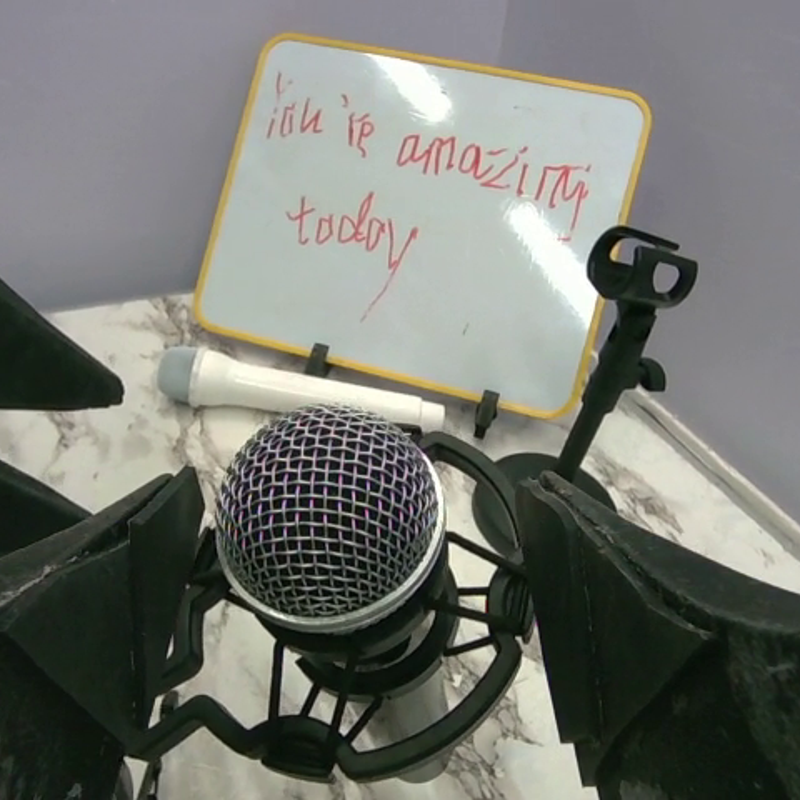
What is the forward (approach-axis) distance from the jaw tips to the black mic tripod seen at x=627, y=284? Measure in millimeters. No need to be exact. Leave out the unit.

196

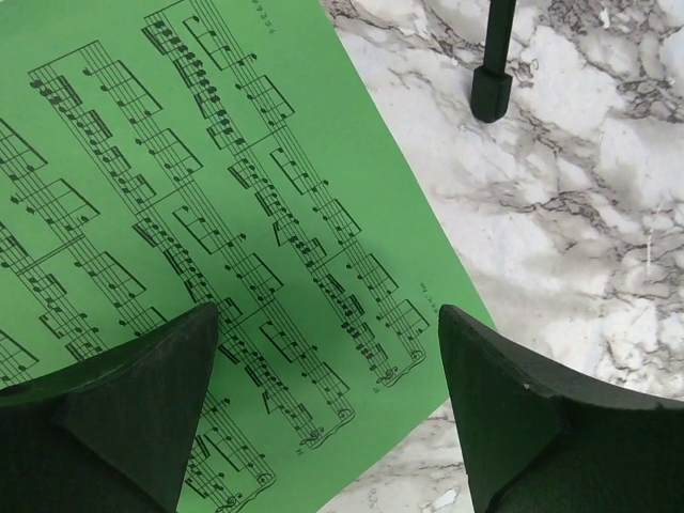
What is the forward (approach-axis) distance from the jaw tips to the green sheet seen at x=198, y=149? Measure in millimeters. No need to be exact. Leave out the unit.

44

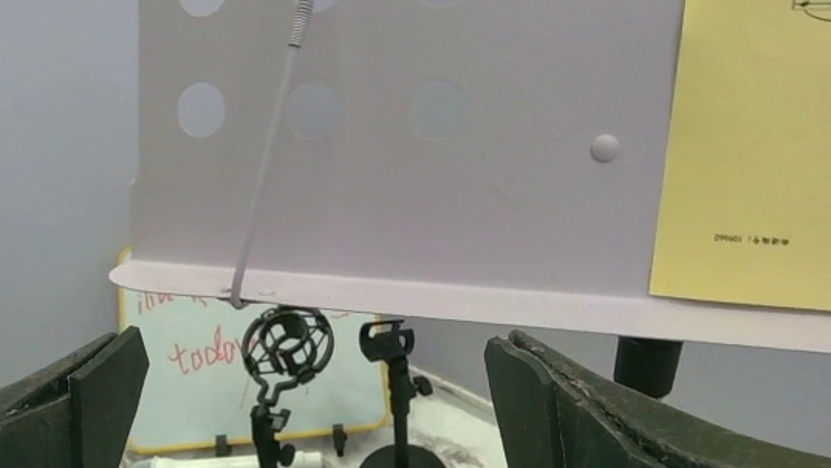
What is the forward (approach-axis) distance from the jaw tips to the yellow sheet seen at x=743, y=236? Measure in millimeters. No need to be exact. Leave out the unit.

41

